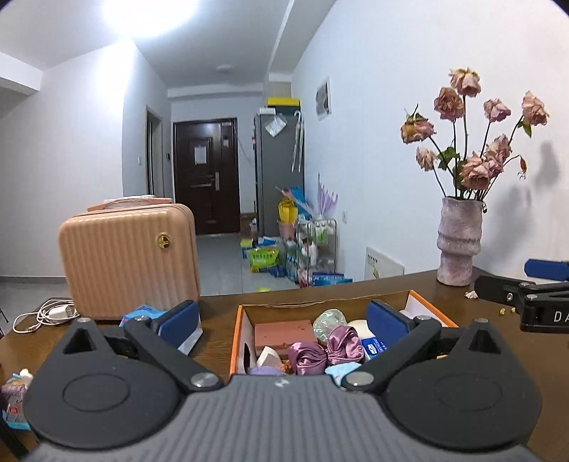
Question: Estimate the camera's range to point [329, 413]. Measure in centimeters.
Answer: 4.7 centimeters

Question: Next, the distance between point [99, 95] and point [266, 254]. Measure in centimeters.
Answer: 257.6 centimeters

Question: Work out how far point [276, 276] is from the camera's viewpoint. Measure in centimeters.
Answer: 275.4 centimeters

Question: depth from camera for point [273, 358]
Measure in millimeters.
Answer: 356 millimeters

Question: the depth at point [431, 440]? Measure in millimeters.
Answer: 34 millimeters

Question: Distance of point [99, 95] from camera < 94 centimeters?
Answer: no

